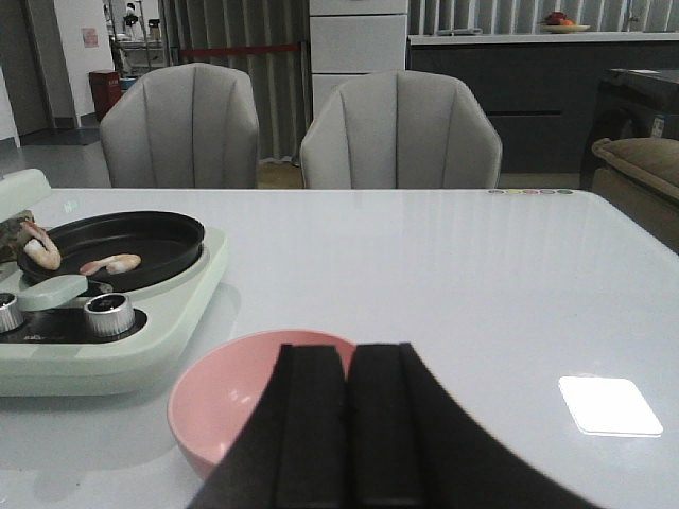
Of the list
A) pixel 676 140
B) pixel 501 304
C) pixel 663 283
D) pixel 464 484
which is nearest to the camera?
pixel 464 484

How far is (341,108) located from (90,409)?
104.0 cm

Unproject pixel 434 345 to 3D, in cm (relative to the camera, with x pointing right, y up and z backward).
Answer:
(8.9, -9.3, -47.4)

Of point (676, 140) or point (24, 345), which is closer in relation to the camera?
point (24, 345)

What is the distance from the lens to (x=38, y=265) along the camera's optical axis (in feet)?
1.582

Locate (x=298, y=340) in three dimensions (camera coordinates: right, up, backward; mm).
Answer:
(-27, -72, -379)

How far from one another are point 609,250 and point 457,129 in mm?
678

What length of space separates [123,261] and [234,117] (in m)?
1.121

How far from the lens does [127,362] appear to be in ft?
1.211

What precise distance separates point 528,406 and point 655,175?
1210mm

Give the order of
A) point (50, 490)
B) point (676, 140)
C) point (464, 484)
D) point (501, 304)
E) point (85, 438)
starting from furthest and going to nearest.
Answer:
point (676, 140), point (501, 304), point (85, 438), point (50, 490), point (464, 484)

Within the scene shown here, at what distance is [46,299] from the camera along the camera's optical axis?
35.6 cm

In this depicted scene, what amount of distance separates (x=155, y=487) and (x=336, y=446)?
30.6 centimetres

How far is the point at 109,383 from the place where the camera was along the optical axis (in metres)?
0.373

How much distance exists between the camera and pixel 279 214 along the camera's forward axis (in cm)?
80.6

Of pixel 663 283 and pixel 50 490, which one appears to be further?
pixel 663 283

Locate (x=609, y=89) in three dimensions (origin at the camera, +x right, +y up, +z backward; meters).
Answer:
(1.051, 0.588, -2.030)

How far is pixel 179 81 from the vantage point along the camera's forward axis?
1.620m

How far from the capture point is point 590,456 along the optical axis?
0.350 metres

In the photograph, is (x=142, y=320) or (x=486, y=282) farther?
(x=486, y=282)

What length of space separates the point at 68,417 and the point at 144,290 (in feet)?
0.364

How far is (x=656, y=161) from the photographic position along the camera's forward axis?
1.378 metres

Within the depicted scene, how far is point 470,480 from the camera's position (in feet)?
0.229
